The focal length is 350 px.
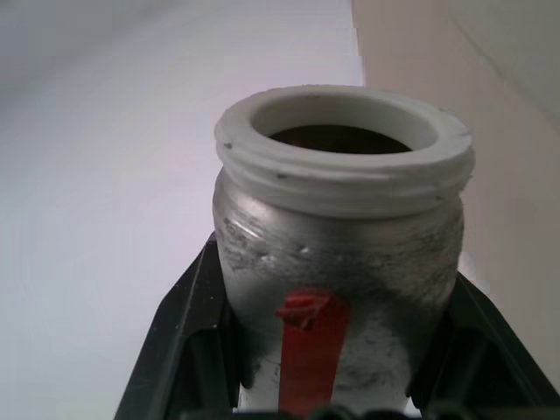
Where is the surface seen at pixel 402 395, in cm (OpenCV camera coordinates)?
(2.5, 3.7, 6.9)

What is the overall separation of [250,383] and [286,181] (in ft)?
0.143

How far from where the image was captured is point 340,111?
0.214 ft

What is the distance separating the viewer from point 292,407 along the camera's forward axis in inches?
2.63

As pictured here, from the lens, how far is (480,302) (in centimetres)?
6.6

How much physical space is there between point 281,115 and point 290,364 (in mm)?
45

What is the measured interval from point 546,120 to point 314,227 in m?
0.261

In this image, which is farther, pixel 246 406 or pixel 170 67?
pixel 170 67

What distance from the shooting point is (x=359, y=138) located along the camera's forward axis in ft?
0.222

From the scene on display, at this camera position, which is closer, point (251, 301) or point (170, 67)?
point (251, 301)

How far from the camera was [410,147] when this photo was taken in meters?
0.063

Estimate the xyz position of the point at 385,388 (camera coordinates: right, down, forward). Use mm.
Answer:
(20, 34, 65)

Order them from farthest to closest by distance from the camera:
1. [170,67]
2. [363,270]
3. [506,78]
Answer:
[170,67]
[506,78]
[363,270]

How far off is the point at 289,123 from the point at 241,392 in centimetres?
5.6

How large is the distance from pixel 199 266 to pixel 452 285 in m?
0.049

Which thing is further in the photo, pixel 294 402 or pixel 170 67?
pixel 170 67

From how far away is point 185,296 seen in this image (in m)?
0.064

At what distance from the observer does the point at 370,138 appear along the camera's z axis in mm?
67

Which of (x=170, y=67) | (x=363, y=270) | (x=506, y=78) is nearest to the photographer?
(x=363, y=270)

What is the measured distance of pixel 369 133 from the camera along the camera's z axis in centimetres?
6.7

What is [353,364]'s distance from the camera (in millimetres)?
60

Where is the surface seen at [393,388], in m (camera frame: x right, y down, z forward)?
(0.022, 0.034, 0.066)
